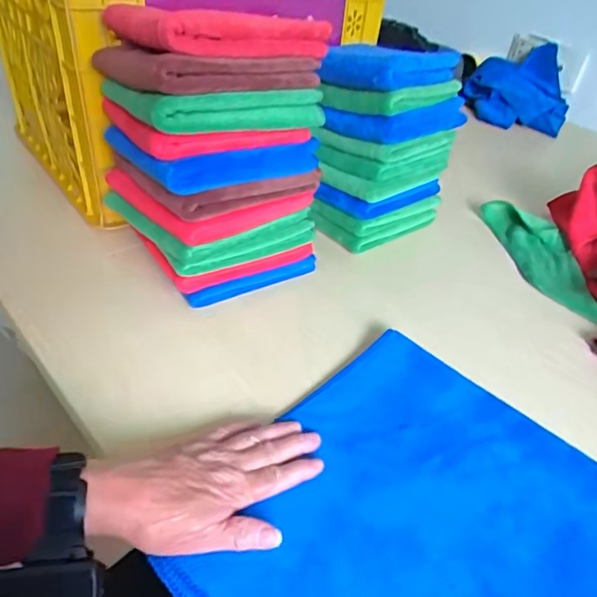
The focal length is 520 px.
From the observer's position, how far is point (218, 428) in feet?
1.420

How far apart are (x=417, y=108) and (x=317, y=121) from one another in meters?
0.182

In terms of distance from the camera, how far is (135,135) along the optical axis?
51.7cm

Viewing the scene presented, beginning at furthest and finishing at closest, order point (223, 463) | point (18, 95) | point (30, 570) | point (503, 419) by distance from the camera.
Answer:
point (18, 95) → point (503, 419) → point (223, 463) → point (30, 570)

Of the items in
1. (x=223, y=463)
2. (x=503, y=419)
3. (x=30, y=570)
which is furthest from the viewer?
(x=503, y=419)

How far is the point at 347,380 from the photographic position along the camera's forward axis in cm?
50.3

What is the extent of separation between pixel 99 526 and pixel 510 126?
119.0cm

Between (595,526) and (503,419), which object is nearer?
(595,526)

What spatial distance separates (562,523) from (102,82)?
603 millimetres

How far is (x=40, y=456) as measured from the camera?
35.2cm

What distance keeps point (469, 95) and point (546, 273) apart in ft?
2.519

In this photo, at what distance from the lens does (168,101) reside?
44.0cm

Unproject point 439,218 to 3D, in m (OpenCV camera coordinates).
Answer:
(0.216, -0.124, 0.800)

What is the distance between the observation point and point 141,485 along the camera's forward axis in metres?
0.352

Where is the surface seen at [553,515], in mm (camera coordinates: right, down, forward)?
(203, 172, 413)

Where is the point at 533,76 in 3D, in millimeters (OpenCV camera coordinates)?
(546, -516, 1210)

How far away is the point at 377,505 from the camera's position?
1.336 feet

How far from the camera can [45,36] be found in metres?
0.668

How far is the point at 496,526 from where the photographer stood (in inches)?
15.83

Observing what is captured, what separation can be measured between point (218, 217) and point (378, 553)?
326 mm

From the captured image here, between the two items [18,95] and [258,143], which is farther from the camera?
[18,95]

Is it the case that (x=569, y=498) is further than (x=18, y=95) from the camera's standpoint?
No

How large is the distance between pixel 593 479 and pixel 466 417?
11.0 cm
